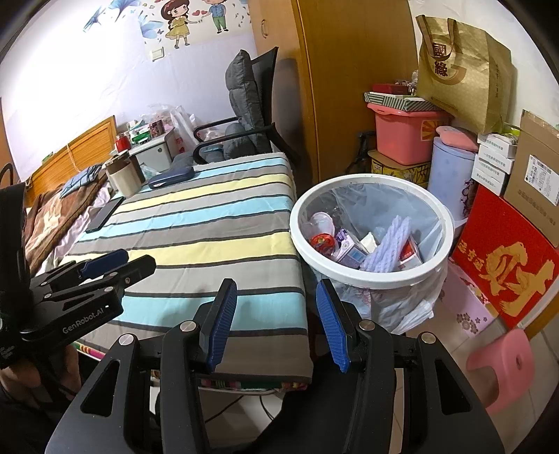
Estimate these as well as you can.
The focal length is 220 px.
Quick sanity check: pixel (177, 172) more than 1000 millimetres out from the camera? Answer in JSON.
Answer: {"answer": false}
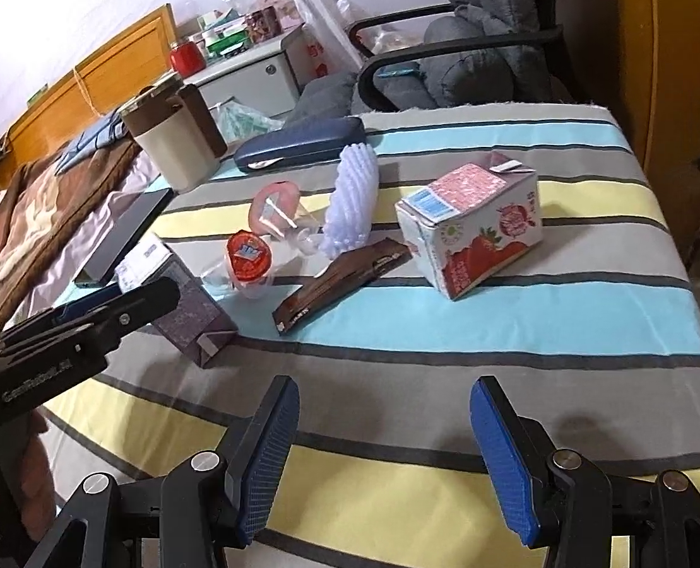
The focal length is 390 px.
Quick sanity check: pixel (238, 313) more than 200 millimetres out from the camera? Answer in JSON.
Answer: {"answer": true}
